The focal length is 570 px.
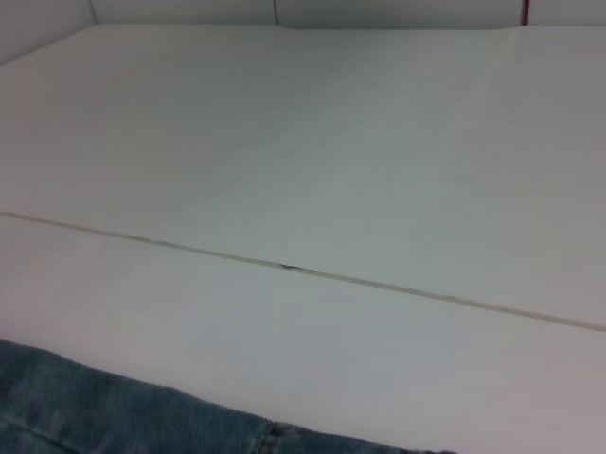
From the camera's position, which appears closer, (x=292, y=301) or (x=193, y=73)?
(x=292, y=301)

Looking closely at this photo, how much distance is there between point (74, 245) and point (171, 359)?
0.572 ft

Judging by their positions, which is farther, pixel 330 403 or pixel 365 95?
pixel 365 95

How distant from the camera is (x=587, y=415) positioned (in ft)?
0.95

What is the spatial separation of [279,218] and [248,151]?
0.450 feet

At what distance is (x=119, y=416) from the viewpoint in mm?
299

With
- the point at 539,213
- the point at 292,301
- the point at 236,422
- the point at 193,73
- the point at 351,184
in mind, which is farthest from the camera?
the point at 193,73

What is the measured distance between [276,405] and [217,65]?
2.010ft

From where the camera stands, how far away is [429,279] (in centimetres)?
38.9

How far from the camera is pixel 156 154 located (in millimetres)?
600

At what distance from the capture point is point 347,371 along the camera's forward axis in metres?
0.33

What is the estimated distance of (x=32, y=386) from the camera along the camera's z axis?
323mm

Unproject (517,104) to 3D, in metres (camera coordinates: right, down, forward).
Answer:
(0.219, -0.131, 0.608)

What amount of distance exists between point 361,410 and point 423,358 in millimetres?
50

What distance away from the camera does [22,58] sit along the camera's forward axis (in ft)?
3.09

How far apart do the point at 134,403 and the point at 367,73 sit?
547 mm

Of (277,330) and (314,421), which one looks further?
(277,330)

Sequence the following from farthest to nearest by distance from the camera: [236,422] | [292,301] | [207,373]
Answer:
[292,301]
[207,373]
[236,422]

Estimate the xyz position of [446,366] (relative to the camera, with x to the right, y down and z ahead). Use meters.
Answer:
(0.078, 0.078, 0.325)

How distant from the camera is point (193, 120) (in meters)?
0.67

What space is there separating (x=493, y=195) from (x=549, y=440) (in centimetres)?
23.1

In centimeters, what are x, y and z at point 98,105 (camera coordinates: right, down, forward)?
(-27.0, -15.8, 74.0)

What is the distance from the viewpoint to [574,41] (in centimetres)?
75.4
